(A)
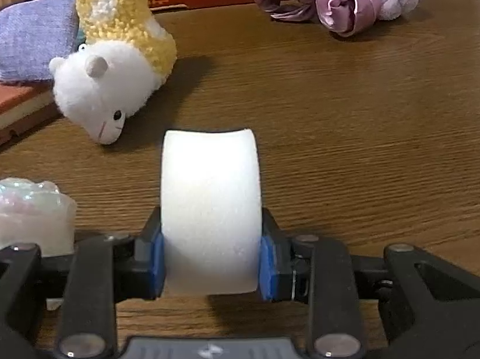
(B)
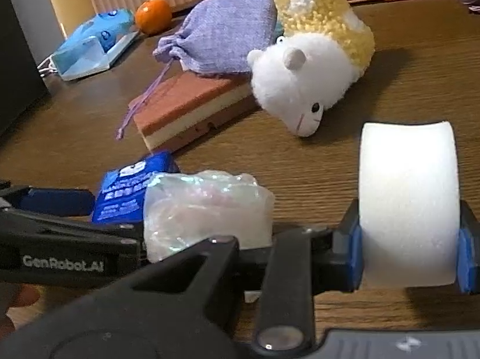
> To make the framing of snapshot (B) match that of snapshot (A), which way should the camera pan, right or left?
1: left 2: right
2
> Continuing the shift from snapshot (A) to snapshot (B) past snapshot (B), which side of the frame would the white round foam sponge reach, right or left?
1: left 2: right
2
